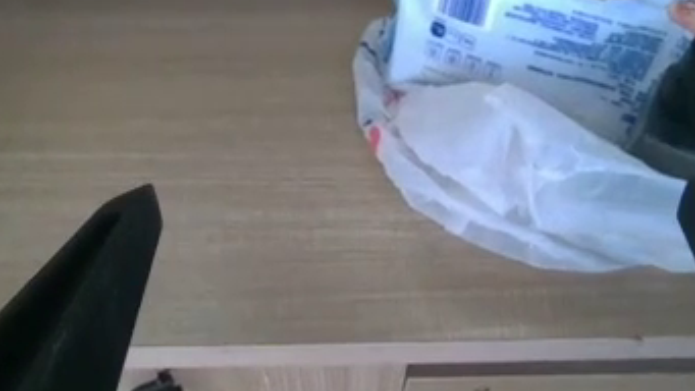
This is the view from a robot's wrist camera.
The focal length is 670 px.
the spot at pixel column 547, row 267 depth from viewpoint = 38.2 cm
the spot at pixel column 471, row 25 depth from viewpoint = 38.6 cm
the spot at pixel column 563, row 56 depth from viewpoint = 38.2 cm
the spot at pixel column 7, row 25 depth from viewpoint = 49.4 cm
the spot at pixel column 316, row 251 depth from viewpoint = 38.5 cm
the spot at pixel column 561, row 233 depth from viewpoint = 33.4 cm
